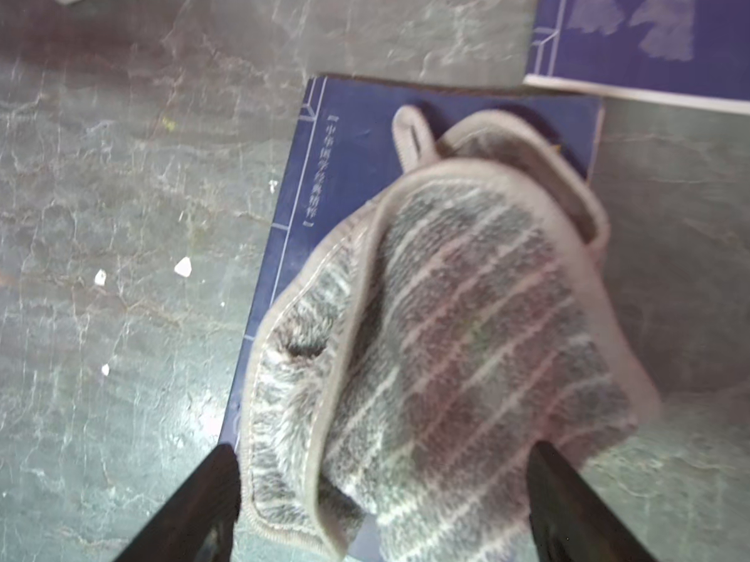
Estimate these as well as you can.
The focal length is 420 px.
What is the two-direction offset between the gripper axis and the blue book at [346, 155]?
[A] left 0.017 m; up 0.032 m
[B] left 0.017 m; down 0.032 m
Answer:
A
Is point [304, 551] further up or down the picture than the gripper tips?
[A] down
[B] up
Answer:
A
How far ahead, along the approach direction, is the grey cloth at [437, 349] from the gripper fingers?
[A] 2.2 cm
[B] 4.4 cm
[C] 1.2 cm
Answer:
B
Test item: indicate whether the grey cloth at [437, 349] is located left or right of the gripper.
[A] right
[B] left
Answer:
A
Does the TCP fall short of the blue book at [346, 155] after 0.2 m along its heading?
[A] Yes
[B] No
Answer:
B
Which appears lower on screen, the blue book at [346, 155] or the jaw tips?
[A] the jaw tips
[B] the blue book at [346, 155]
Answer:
A
